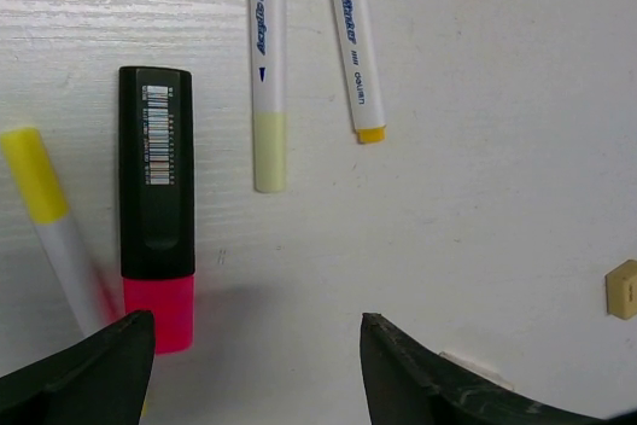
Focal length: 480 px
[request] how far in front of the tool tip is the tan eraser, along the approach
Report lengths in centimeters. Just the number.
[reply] 9.5
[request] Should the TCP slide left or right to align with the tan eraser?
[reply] right
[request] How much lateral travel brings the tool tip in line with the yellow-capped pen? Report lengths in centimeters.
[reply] left by 7.1
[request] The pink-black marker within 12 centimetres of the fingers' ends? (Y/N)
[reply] Y
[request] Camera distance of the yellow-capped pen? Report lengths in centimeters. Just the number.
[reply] 16.3
